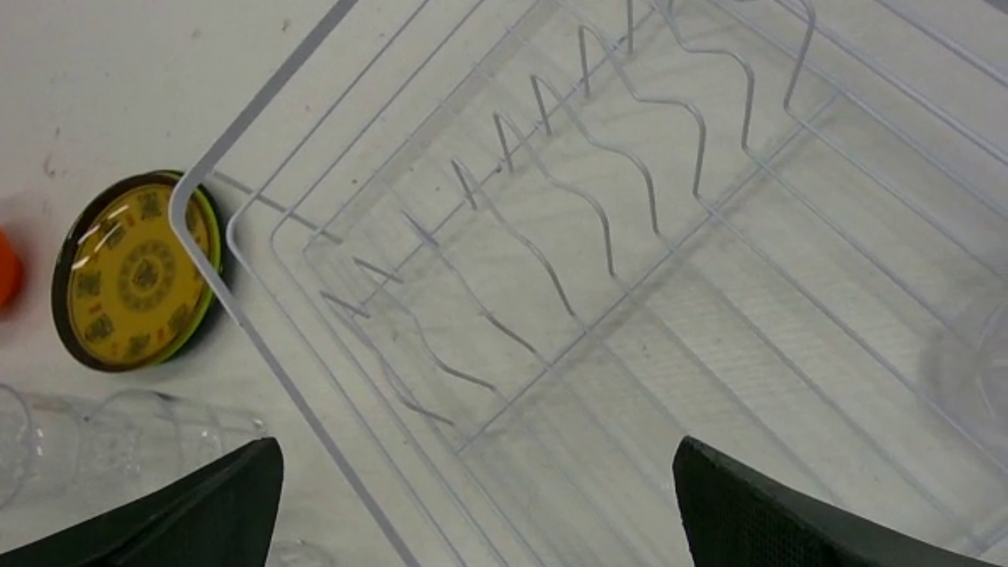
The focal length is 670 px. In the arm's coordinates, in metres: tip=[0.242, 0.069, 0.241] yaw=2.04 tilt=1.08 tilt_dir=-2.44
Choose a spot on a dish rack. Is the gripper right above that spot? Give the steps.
Dish rack: at (655, 189)
Where the gripper would land: (643, 449)
Gap right in the picture ~ 0.012 m
Gap up in the picture ~ 0.144 m
Picture right, in the arm's axes = (cos(yaw), sin(yaw)) = (cos(2.04), sin(2.04)) = (-0.452, 0.892)
Picture up, in the arm's axes = (-sin(yaw), cos(yaw)) = (-0.892, -0.452)
Move = gap right * picture right + gap up * picture up = 0.012 * (-0.452, 0.892) + 0.144 * (-0.892, -0.452) = (-0.134, -0.054) m
New position = tip + move = (0.242, 0.069) + (-0.134, -0.054) = (0.108, 0.015) m
Length of the move = sqrt((-0.134)**2 + (-0.054)**2) = 0.144 m
Lined up (within 0.02 m)? 0.144 >= 0.02, so no
